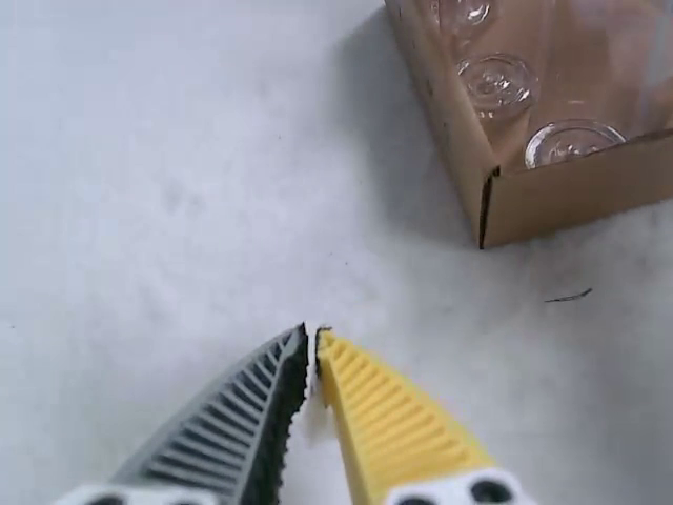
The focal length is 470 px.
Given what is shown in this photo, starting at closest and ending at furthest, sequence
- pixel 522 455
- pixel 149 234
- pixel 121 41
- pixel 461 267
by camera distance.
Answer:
1. pixel 522 455
2. pixel 461 267
3. pixel 149 234
4. pixel 121 41

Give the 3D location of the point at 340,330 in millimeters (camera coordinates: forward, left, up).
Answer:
(176, -1, -29)

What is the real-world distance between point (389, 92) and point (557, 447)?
0.522ft

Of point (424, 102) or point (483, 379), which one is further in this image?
point (424, 102)

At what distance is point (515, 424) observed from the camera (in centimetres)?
15.1

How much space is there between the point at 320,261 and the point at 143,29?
19.0cm

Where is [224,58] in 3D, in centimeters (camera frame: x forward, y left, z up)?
(25.2, 6.0, 10.3)

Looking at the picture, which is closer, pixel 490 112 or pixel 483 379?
pixel 483 379

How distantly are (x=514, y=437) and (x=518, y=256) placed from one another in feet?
0.20

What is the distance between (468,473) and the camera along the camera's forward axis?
3.15 inches

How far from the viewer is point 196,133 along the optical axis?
0.23m

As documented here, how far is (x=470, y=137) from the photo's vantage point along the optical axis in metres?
0.14

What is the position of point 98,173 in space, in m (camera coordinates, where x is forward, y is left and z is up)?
(0.235, 0.118, 0.040)

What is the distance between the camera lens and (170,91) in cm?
25.0

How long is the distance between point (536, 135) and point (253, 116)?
12.8cm

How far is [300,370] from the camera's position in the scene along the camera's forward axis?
0.396 ft

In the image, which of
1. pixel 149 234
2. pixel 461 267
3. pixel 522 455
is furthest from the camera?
pixel 149 234

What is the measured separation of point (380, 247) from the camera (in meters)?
0.19

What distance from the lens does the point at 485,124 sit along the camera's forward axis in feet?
0.65

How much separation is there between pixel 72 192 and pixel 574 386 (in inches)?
9.18

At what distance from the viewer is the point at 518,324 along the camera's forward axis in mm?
164

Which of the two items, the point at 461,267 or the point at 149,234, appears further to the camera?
the point at 149,234

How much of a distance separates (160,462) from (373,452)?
0.126ft
